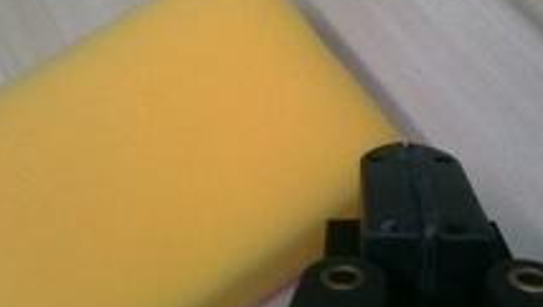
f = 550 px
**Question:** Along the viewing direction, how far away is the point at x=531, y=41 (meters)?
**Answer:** 0.135

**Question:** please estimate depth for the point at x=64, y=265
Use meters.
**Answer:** 0.118

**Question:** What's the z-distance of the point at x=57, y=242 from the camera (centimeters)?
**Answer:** 12.1

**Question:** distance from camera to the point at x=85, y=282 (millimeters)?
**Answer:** 116

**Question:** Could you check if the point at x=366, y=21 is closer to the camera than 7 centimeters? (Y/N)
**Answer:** N.

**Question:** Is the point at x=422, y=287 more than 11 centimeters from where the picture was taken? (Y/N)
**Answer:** N.

